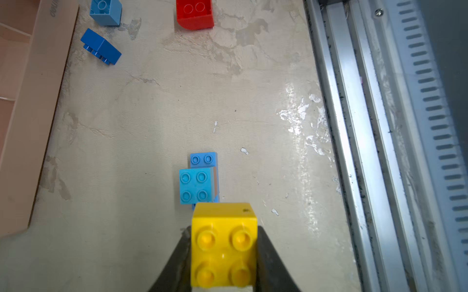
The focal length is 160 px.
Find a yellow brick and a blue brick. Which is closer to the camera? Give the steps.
Yellow brick: at (223, 222), depth ≈ 7.3 cm
Blue brick: at (106, 9), depth ≈ 22.6 cm
Compare the depths: 7.3 < 22.6
Answer: yellow brick
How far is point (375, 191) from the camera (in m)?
0.20
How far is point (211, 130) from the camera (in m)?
0.22
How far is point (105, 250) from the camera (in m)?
0.21
